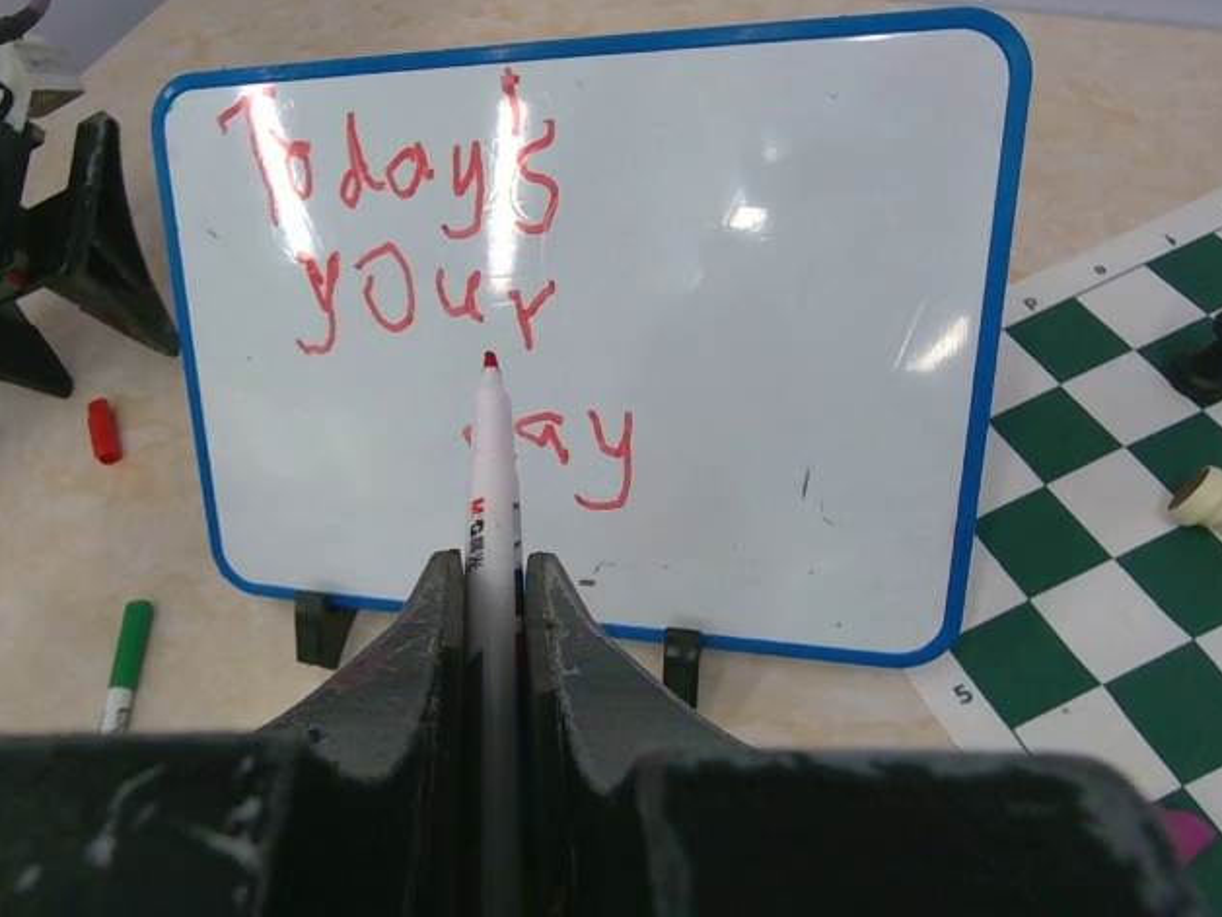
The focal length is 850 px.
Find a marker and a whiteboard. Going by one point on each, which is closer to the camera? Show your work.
Marker: pixel (141, 614), depth ~ 38.9 cm
Whiteboard: pixel (713, 254), depth ~ 27.2 cm
Comparison: 27.2 < 38.9
Closer: whiteboard
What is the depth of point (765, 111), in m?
0.251
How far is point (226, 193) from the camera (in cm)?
31.7
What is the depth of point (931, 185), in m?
0.245
